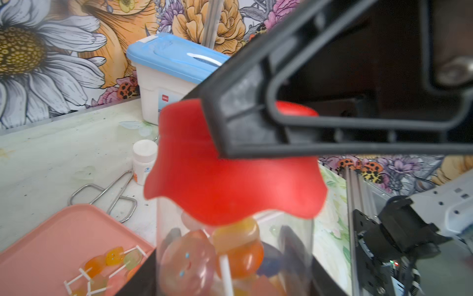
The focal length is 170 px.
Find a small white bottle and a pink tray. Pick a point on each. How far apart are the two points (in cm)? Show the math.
Small white bottle: at (145, 147), depth ≈ 30.7 cm
Pink tray: at (42, 261), depth ≈ 21.9 cm
Gap in the image plane ≈ 16.7 cm
Depth gap = 30.7 - 21.9 = 8.8 cm
Straight-line distance = √(gap in the image plane² + depth gap²) = √(16.7² + 8.8²) = 18.9 cm
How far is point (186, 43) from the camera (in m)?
0.505
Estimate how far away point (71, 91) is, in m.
0.421
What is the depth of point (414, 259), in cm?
30.6
